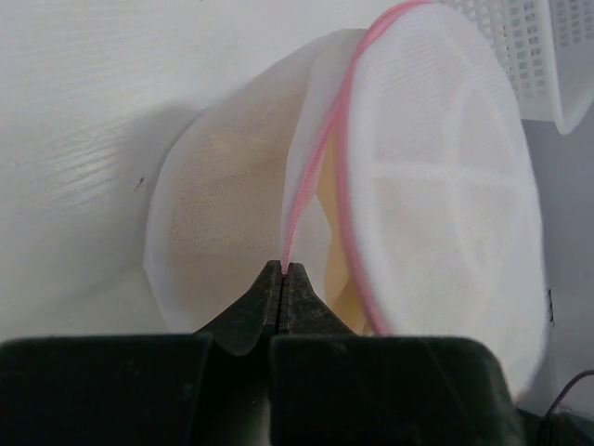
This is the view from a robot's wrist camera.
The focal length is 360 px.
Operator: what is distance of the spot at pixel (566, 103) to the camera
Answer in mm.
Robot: Maybe 412 millimeters.
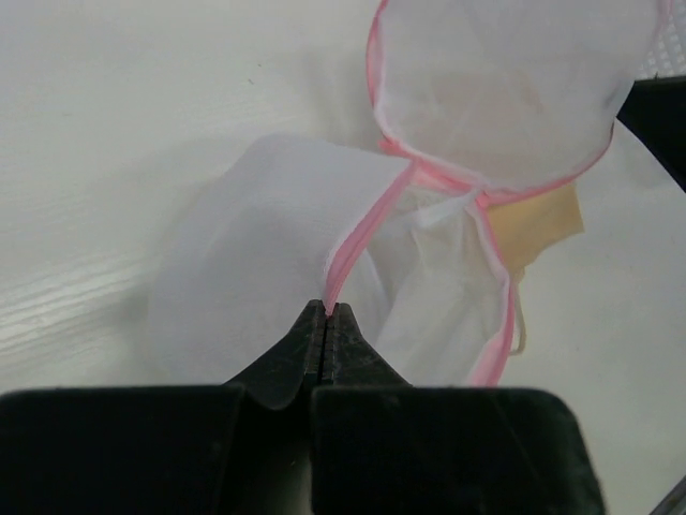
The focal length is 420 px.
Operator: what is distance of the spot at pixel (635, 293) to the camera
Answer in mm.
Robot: Maybe 448 millimeters.
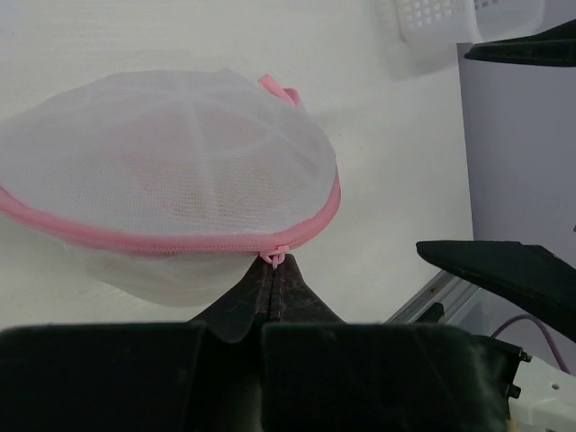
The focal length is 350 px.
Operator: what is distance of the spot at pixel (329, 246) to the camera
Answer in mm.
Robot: Maybe 397 millimeters.
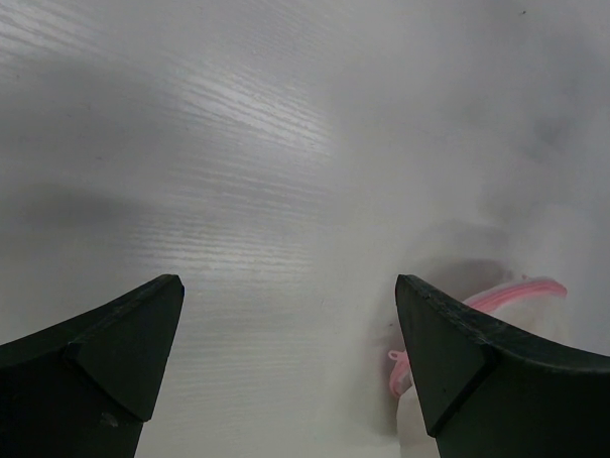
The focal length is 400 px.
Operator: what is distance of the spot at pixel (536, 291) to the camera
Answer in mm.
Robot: Maybe 291 millimeters.
